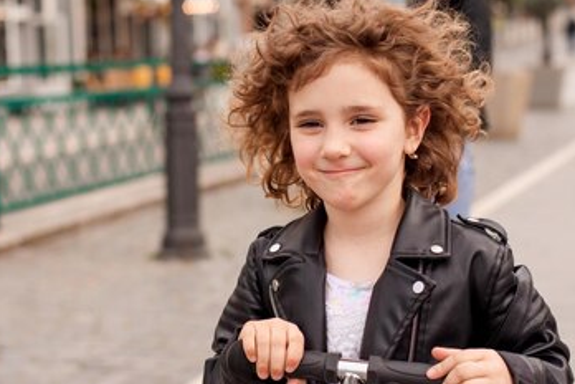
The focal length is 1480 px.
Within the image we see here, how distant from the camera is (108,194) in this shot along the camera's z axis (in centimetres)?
1280

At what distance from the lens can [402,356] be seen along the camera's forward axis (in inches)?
92.4

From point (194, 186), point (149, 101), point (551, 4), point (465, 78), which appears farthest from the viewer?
point (551, 4)

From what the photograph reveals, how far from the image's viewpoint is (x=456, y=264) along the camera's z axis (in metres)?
2.38

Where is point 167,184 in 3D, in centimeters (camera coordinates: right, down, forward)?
(-78, -5, 966)

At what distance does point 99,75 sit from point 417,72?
35.2 ft

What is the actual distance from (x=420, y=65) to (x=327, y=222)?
0.31 m

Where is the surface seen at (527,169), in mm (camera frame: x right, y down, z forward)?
(2332, -217, 14410)

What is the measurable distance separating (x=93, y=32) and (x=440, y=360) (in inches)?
1143

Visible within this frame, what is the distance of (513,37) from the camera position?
64.5 meters

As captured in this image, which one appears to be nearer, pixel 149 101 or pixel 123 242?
pixel 123 242

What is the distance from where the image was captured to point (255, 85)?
253 cm

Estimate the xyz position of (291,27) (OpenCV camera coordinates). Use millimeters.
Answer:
(7, -273, 2454)

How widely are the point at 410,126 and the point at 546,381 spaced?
493mm

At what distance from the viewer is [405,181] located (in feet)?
8.62

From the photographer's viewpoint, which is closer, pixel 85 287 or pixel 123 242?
pixel 85 287

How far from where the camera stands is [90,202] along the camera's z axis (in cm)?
1222

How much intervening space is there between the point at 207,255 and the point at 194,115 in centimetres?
92

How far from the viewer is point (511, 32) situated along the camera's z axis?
64914 mm

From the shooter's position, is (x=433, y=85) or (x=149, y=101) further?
(x=149, y=101)

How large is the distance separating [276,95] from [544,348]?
24.3 inches

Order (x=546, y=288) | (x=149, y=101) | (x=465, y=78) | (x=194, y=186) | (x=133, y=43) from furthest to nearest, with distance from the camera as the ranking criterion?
(x=133, y=43) → (x=149, y=101) → (x=194, y=186) → (x=546, y=288) → (x=465, y=78)

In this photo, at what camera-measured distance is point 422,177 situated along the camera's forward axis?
2630 millimetres
